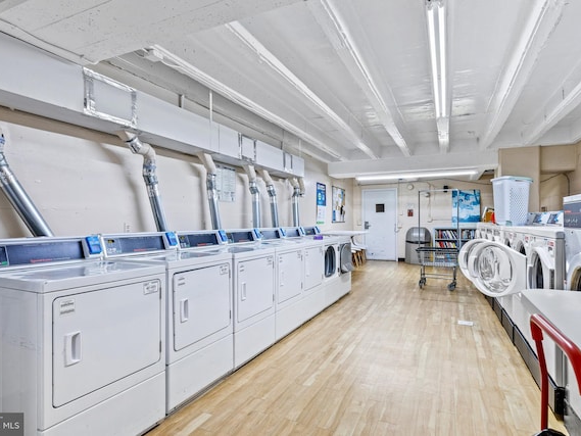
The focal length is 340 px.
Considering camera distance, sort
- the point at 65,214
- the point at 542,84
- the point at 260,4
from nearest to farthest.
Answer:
the point at 260,4, the point at 65,214, the point at 542,84

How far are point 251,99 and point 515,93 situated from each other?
2.47 m

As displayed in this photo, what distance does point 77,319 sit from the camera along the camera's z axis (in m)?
1.49

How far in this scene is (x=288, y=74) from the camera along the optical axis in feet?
9.27

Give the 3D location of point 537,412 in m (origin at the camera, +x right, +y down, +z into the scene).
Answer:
(1.46, 1.15, 2.08)

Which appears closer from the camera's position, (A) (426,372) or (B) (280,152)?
(A) (426,372)

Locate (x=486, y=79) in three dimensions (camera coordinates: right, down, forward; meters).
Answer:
(1.92, -1.36, 3.44)

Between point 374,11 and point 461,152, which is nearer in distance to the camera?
point 374,11

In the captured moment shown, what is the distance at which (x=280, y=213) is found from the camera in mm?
5251

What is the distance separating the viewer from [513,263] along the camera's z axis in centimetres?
326

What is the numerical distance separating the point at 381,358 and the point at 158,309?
1879mm

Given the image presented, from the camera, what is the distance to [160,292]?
1.94 m

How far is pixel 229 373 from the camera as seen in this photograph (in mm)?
2545

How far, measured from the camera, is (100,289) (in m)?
1.60

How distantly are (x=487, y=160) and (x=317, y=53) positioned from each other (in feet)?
14.6

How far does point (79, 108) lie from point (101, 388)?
162 centimetres

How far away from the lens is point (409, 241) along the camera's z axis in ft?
29.2

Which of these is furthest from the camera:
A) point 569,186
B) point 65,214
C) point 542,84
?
point 569,186

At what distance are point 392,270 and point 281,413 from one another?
243 inches

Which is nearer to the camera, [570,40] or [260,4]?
[260,4]

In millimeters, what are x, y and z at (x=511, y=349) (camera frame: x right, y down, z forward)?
(1933, 1157, 3084)

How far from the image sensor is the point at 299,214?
226 inches

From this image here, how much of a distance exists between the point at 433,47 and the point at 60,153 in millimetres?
2632
